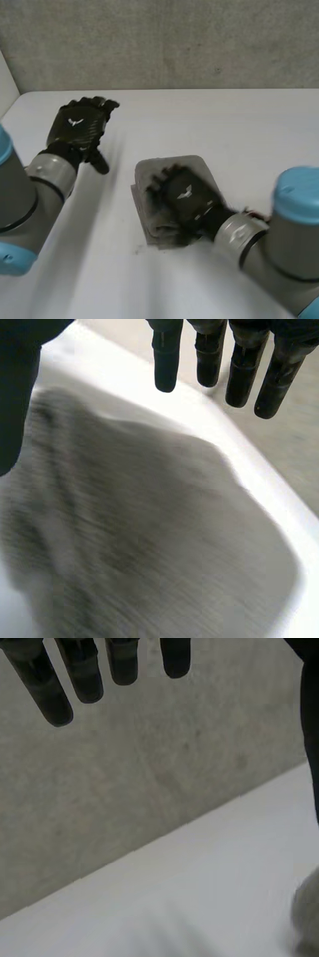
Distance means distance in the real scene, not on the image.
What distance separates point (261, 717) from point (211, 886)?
468mm

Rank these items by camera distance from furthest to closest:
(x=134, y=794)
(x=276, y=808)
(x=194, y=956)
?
1. (x=134, y=794)
2. (x=276, y=808)
3. (x=194, y=956)

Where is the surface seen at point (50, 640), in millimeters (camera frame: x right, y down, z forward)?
(-195, -282, 603)

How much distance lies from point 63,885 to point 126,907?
22.7 cm

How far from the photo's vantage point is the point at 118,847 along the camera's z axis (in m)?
0.67

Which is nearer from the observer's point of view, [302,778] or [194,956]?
[194,956]

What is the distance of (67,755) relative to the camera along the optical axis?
630mm

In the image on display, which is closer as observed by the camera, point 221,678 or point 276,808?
point 276,808

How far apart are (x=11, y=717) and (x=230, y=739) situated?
0.44m

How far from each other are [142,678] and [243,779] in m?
0.31

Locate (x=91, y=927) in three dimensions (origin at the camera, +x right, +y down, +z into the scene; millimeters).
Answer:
(-93, 179, 455)

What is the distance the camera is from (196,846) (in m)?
0.57

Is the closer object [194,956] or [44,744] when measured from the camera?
[194,956]

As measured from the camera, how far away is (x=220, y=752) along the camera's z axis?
717 millimetres

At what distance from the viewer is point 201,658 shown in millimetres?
686

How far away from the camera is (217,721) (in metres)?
0.71

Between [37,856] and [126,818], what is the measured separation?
180mm

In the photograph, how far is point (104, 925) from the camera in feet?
1.46

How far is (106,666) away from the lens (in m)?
0.63

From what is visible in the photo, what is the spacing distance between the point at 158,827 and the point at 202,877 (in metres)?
0.24

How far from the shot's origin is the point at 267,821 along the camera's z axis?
53.5 cm

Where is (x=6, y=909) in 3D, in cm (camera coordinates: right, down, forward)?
(-28.1, 20.6, 62.3)

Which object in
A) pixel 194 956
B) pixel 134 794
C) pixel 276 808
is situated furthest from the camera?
pixel 134 794
